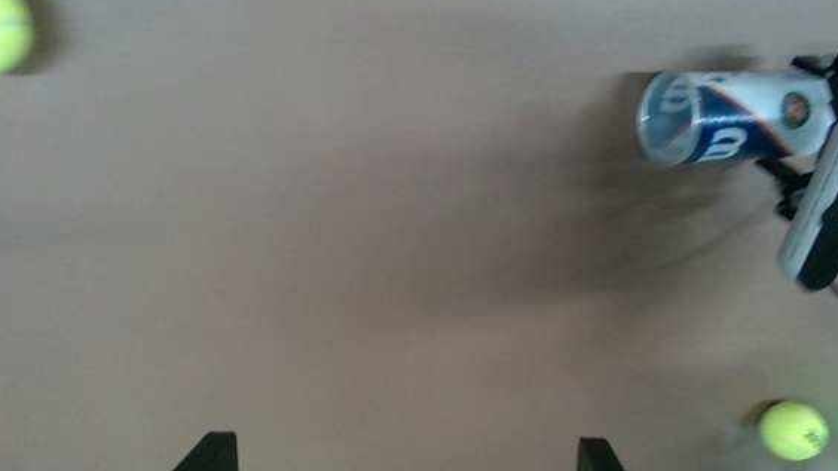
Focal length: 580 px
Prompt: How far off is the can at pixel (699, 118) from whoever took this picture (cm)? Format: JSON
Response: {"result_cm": 42.4}

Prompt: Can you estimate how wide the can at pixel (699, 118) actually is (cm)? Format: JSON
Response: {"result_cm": 6.5}

